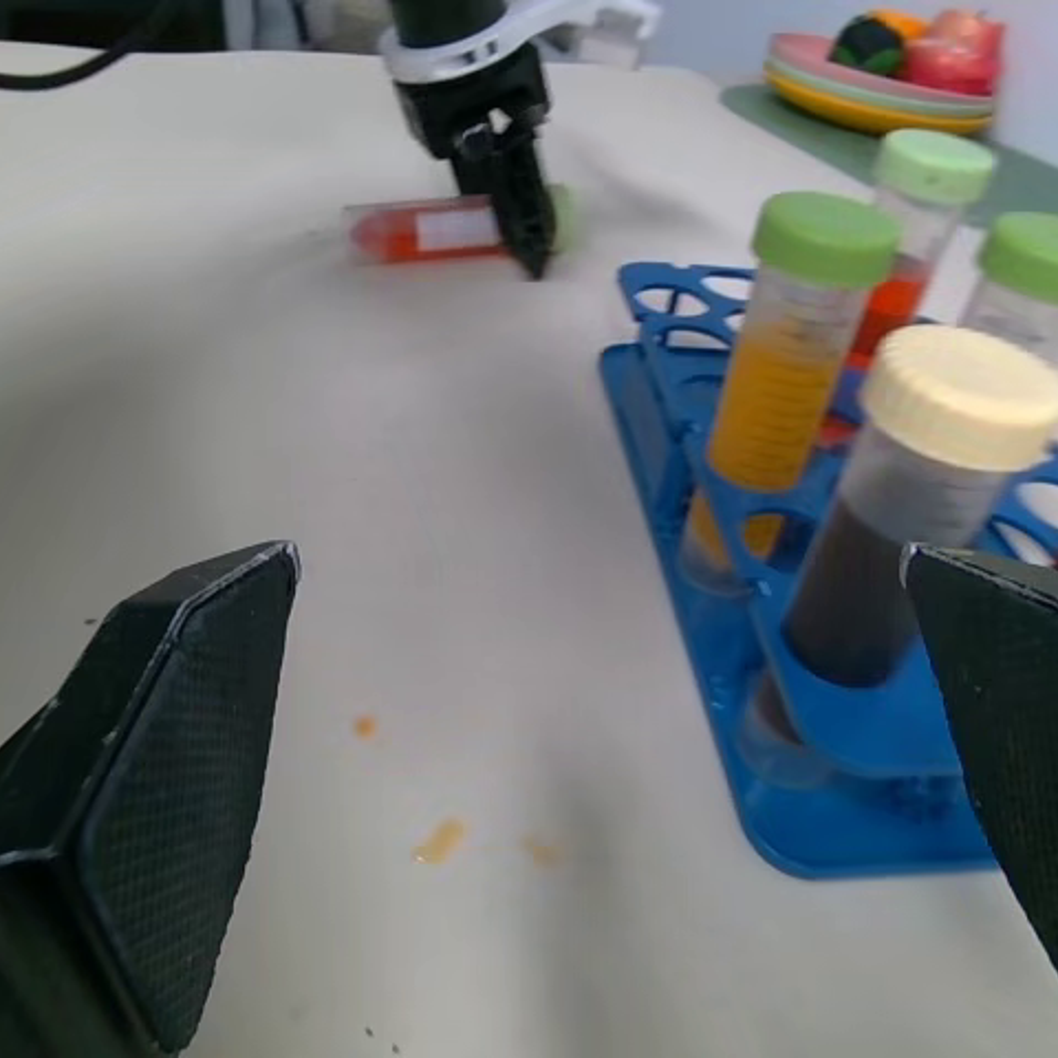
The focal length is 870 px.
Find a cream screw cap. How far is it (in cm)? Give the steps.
Location: (957, 395)
Opposite edges: (873, 364), (1052, 431)
Size in pixels = sqrt((1052 - 873)^2 + (431 - 364)^2) = 191 px
Physical size: about 3.3 cm
Depth = focal length * physical size / size in pixels = 870 * 3.3 / 191 = 15.0 cm
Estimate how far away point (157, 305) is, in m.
0.373
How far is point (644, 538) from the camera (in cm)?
29.4
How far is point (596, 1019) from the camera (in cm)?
17.4
